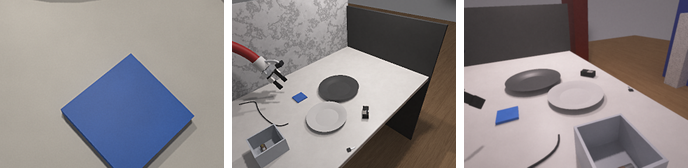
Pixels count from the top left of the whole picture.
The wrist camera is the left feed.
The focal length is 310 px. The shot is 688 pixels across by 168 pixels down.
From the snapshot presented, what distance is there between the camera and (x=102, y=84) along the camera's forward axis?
22.6 cm

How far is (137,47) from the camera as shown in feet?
0.817

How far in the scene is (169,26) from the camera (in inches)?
10.16

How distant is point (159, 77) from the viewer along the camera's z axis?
0.786 feet

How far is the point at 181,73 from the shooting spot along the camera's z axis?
0.793 feet

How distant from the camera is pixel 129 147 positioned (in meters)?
0.209

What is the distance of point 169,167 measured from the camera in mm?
213
